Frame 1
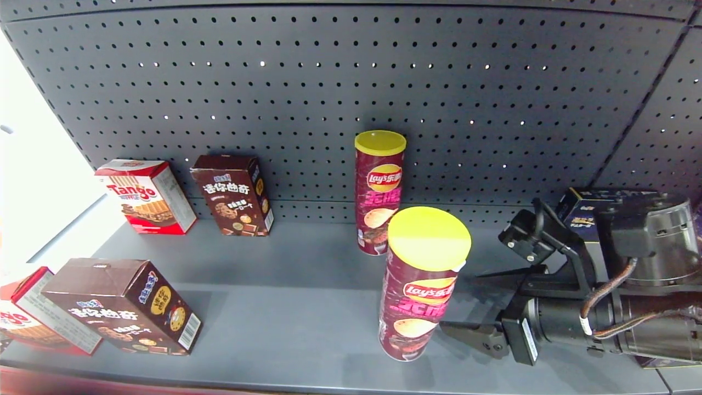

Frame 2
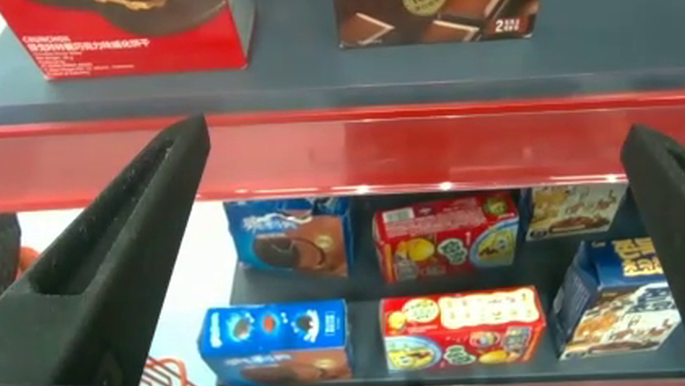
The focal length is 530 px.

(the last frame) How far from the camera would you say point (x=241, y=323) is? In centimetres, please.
51.3 centimeters

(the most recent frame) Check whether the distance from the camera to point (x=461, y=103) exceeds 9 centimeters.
Yes

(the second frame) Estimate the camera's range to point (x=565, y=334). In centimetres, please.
52.0 centimeters

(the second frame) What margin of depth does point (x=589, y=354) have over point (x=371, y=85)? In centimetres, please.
30.7 centimeters

